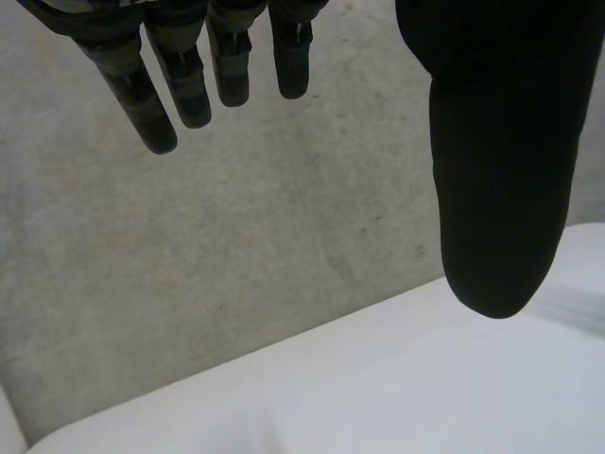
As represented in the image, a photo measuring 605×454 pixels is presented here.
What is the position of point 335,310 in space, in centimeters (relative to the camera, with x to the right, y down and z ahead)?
(6.3, 16.1, 74.1)

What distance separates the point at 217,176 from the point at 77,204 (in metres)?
0.235

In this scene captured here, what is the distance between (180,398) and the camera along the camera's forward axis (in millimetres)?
600

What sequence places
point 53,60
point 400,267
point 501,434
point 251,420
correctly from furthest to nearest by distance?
1. point 400,267
2. point 53,60
3. point 251,420
4. point 501,434

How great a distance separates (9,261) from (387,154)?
0.692m

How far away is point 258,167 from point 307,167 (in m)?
0.094

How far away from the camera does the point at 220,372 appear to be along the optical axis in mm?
656

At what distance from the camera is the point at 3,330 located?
1.966 ft

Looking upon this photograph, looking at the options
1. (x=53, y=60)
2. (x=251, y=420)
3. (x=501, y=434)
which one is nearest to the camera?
(x=501, y=434)

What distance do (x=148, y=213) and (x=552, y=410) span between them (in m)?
0.615

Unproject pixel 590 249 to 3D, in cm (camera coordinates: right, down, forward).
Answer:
(56.1, 3.7, 71.8)

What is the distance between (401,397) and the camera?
1.420 feet

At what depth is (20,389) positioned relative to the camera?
0.611 metres

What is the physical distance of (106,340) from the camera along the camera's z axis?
0.638 metres

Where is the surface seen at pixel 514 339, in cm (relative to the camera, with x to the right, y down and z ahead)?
(27.9, 14.4, 48.6)

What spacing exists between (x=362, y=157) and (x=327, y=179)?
85 mm

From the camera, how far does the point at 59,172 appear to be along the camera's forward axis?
1.965 ft

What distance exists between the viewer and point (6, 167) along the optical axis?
58.2 centimetres

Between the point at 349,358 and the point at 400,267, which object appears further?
the point at 400,267

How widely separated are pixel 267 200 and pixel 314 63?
0.270 meters

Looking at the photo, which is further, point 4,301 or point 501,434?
point 4,301

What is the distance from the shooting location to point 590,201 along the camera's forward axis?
89.1 cm
